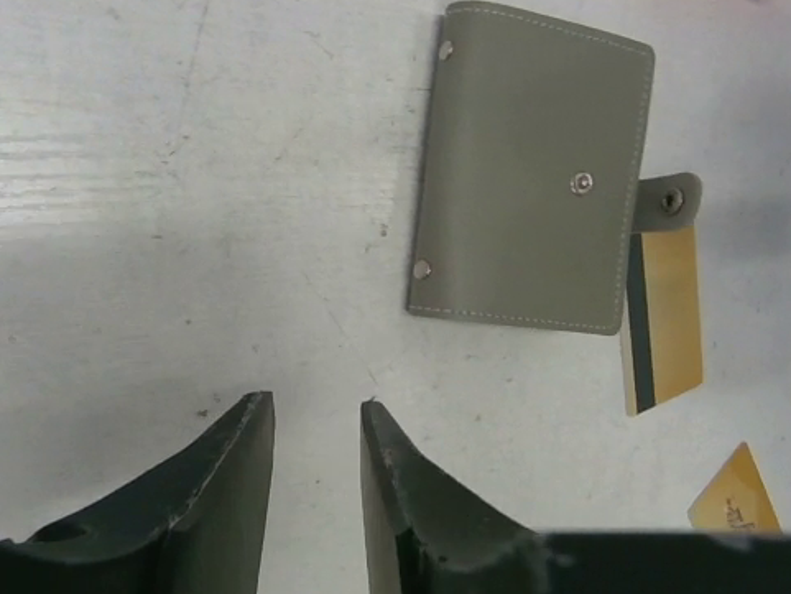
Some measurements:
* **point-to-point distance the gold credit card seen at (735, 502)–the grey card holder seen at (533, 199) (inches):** 9.0
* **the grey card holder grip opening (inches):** 3.9
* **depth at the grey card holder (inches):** 8.7
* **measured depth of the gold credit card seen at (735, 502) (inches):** 13.3
